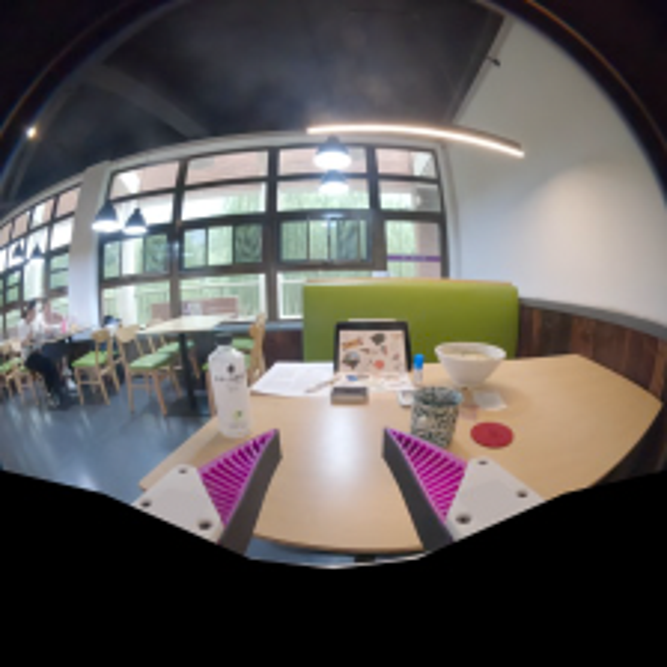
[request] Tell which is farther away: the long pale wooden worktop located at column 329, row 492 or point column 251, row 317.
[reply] Probably point column 251, row 317.
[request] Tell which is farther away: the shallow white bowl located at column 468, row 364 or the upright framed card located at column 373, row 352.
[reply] Probably the upright framed card.
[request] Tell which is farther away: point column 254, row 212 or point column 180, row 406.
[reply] Probably point column 254, row 212.
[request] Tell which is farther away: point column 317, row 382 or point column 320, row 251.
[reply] Probably point column 320, row 251.
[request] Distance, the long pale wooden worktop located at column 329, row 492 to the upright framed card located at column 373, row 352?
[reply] ~0.57m
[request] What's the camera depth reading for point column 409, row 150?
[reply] Maybe 2.93m.
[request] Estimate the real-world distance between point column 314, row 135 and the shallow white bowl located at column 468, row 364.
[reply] approx 3.45m
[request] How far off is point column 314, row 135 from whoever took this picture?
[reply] I'd say 2.68m.
